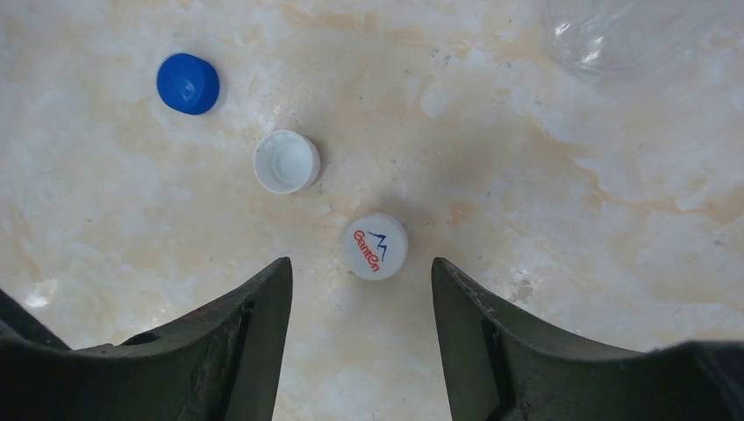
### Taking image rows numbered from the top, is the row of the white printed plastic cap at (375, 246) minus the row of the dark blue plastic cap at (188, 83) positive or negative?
positive

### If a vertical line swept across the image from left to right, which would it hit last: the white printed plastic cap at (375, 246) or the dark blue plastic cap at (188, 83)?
the white printed plastic cap

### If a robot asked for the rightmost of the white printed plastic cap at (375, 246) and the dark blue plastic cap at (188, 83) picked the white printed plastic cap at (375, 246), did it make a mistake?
no

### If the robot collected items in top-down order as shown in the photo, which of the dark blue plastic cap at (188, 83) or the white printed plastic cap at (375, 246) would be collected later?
the white printed plastic cap

